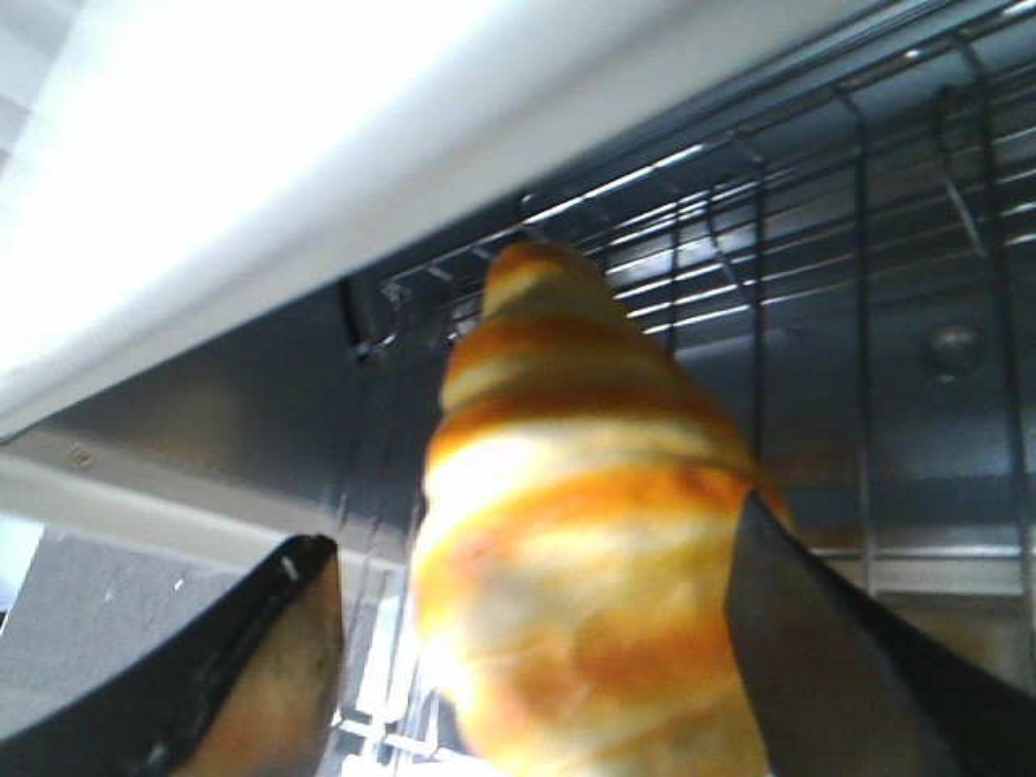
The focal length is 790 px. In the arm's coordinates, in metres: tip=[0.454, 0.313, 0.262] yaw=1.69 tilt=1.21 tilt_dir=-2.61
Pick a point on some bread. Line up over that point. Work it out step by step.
Bread: pixel (583, 552)
Going straight down, the gripper lands at: (592, 610)
Gap right in the image ~ 0.003 m
Gap up in the image ~ 0.008 m
Image right, in the arm's axes = (cos(yaw), sin(yaw)) = (cos(1.69), sin(1.69)) = (-0.119, 0.993)
Image up, in the arm's axes = (-sin(yaw), cos(yaw)) = (-0.993, -0.119)
Move = gap right * image right + gap up * image up = 0.003 * (-0.119, 0.993) + 0.008 * (-0.993, -0.119) = (-0.008, 0.002) m
Target = tip + move = (0.454, 0.313) + (-0.008, 0.002) = (0.446, 0.315) m
Length of the move = sqrt((-0.008)**2 + 0.002**2) = 0.008 m
Lined up to begin with (within 0.02 m)? 0.008 < 0.02, so yes
